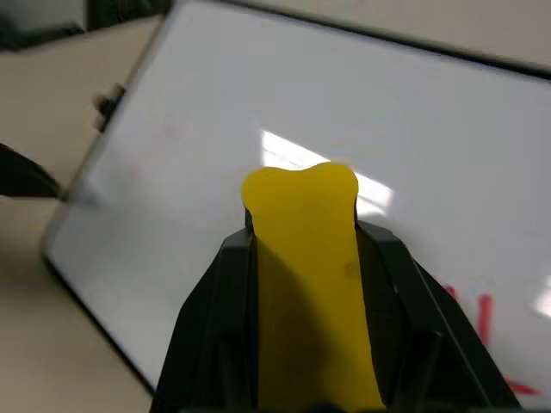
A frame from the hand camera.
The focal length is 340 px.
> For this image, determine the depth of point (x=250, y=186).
The camera is 4.0 in from point (x=250, y=186).
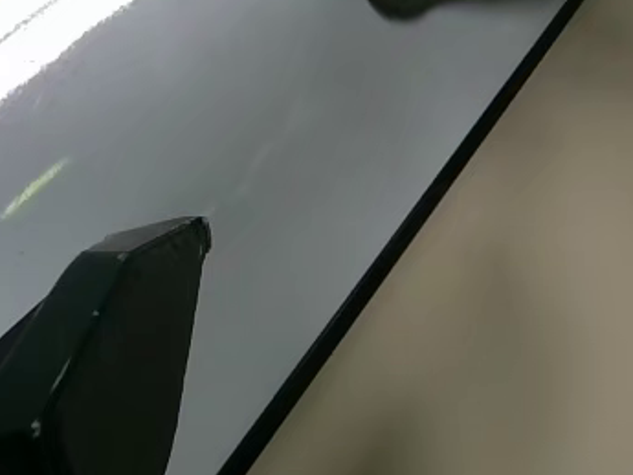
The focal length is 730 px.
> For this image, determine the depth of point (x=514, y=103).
The camera is 7.2 in from point (x=514, y=103).
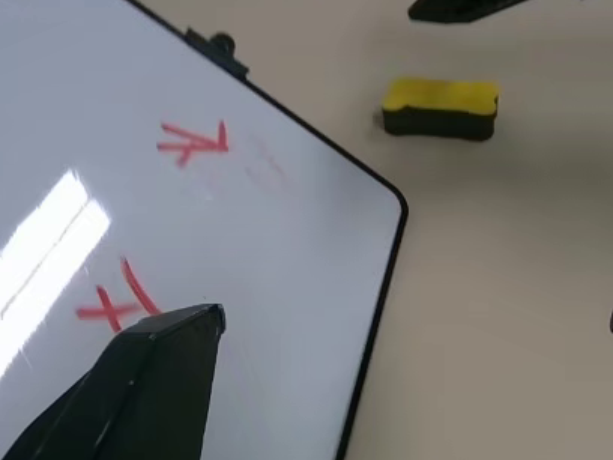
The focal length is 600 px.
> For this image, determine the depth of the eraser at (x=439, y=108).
The camera is 13.4 in from the eraser at (x=439, y=108).
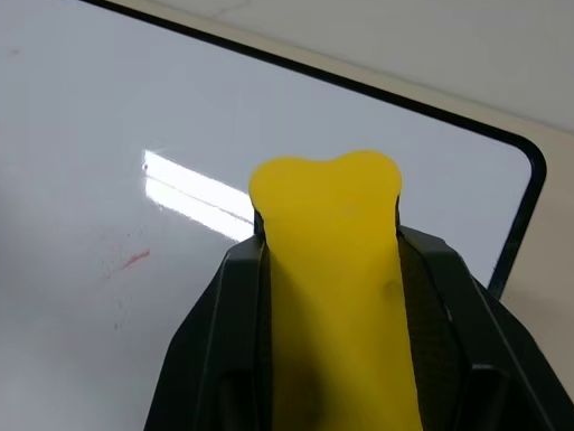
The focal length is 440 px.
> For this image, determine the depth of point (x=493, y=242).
The camera is 5.7 in from point (x=493, y=242).
